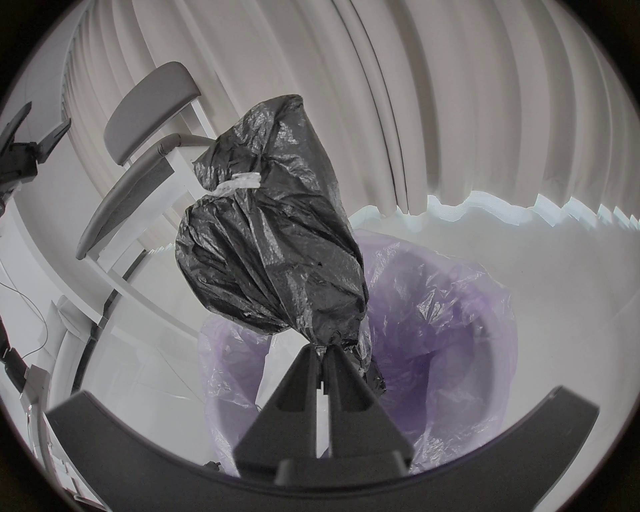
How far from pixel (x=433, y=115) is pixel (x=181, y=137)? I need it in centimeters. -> 53.8 cm.
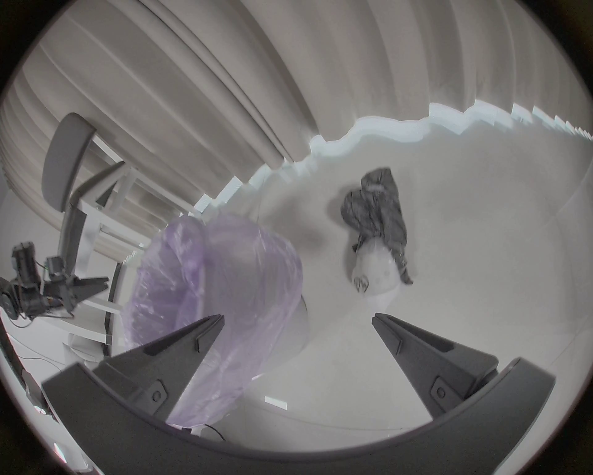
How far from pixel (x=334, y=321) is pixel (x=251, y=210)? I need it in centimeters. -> 41.8 cm.
